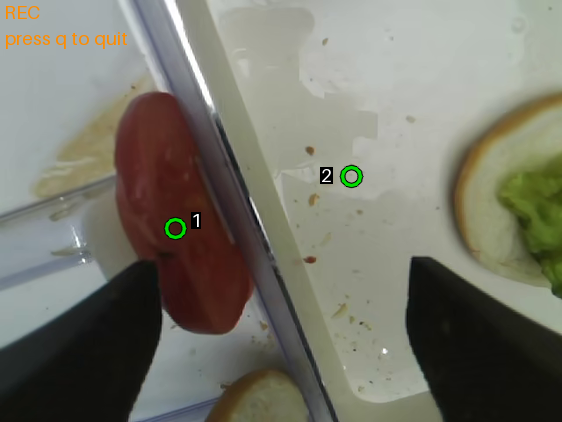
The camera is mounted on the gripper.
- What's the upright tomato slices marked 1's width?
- 32 mm
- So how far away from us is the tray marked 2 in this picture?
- 195 mm
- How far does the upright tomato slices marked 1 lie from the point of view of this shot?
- 140 mm
